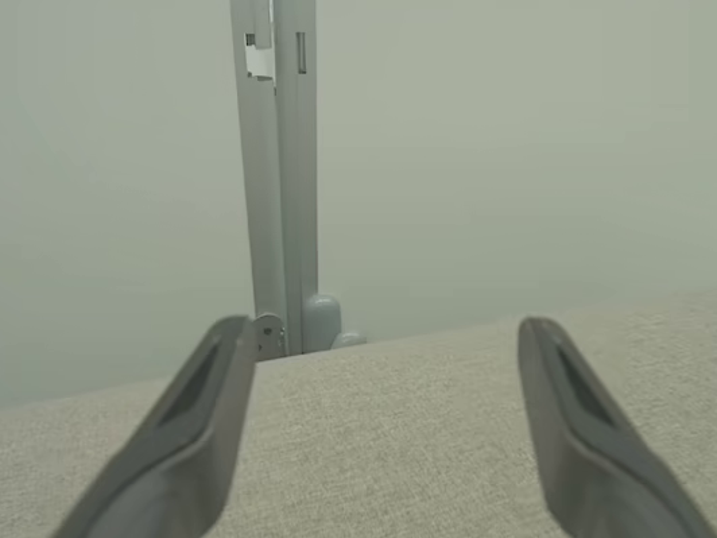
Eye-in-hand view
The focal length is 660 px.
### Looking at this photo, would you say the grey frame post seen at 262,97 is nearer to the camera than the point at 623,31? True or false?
True.

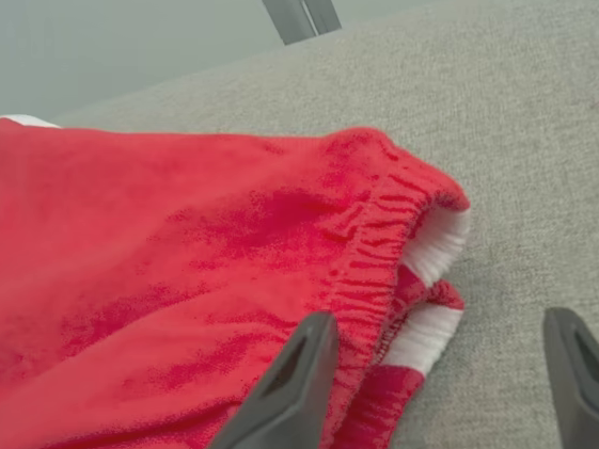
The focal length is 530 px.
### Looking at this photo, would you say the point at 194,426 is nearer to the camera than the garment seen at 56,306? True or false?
True.

